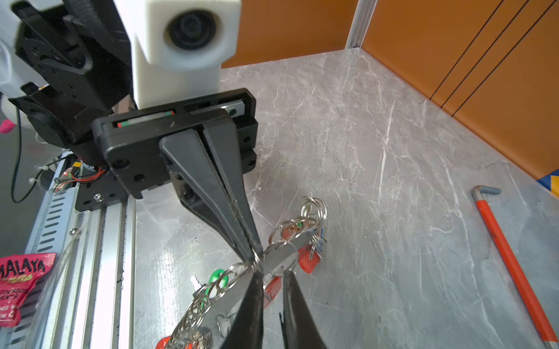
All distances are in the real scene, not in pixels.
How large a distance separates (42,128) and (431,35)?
0.800 meters

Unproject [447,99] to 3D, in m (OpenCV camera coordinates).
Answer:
(0.463, -0.170, 0.518)

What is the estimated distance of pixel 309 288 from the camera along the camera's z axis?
259mm

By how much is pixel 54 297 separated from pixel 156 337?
0.138m

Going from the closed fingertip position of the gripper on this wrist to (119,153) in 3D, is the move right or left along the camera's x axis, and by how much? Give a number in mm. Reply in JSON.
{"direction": "left", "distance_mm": 81}

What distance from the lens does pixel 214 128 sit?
0.406ft

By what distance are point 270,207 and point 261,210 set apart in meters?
0.015

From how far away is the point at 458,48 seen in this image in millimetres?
471

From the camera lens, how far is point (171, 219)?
0.305 metres

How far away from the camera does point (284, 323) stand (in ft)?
0.252

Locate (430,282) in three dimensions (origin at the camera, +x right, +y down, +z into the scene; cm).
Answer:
(21.6, 14.7, 26.9)

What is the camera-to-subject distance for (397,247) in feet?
0.968

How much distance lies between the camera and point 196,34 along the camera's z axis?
82mm

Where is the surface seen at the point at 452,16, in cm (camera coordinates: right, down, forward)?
(42.6, -33.6, 46.5)

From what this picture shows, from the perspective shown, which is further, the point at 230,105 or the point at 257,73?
the point at 257,73

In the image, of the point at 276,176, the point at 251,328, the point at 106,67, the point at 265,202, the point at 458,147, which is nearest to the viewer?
the point at 251,328

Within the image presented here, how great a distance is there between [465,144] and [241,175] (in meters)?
0.540

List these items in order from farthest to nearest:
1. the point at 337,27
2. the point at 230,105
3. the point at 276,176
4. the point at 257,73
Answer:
the point at 337,27, the point at 257,73, the point at 276,176, the point at 230,105

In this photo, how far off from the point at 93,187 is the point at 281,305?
33.7cm

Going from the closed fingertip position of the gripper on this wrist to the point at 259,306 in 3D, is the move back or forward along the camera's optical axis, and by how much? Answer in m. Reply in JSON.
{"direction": "back", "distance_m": 0.022}

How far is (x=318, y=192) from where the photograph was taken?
34.3 centimetres

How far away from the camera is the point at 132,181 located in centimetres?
13.1

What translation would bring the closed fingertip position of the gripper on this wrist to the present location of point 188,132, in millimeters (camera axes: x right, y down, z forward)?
(-49, -70, 24)

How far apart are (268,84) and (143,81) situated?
17.82 inches

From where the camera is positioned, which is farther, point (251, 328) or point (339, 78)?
point (339, 78)

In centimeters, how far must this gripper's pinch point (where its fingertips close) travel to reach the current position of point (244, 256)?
2.1

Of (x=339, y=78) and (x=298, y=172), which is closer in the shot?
(x=298, y=172)
